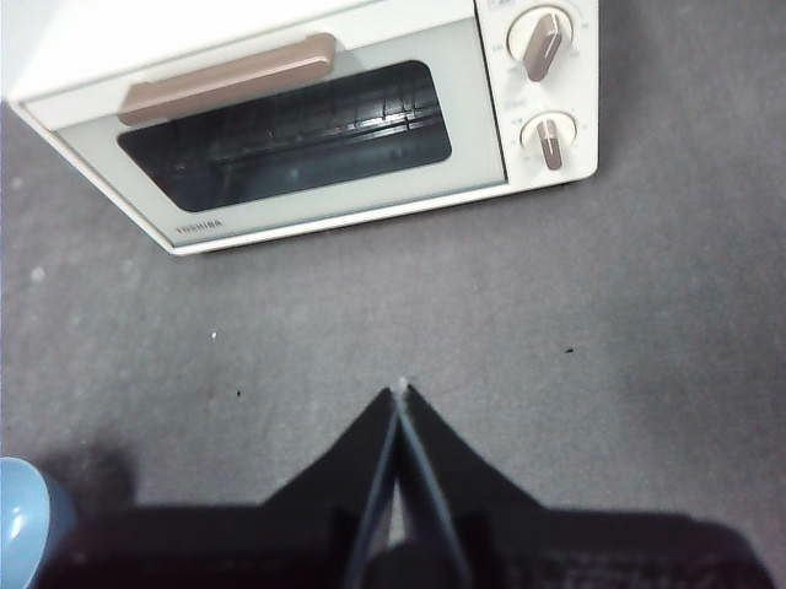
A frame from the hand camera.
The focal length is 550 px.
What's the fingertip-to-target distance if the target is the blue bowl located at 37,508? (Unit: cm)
40.5

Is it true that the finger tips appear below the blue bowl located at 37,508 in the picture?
no

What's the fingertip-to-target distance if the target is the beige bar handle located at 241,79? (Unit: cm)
23.9

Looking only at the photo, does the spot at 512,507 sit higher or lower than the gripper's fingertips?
lower

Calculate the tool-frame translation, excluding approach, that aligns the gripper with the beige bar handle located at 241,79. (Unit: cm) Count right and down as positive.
-8.8, -7.2

